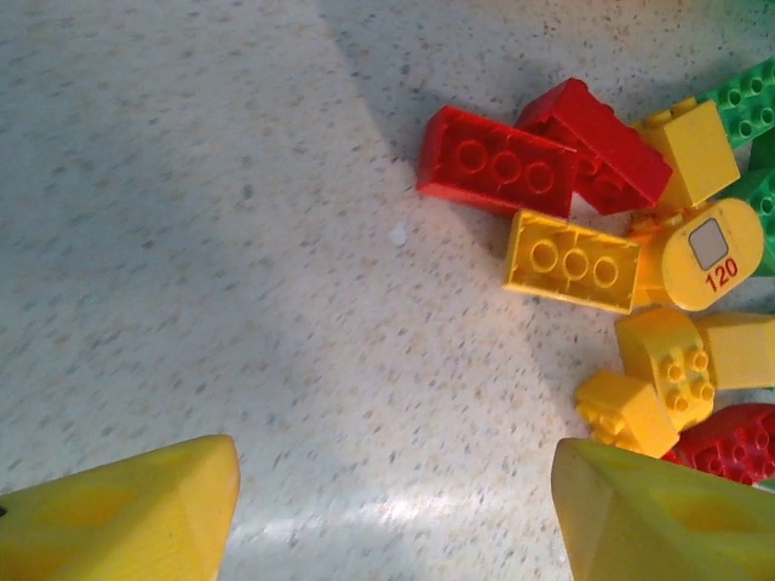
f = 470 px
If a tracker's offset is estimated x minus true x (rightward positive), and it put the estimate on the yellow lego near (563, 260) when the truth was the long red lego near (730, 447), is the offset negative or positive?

Negative.

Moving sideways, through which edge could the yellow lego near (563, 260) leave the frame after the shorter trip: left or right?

Right.

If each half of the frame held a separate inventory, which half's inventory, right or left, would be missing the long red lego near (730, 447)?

Left.

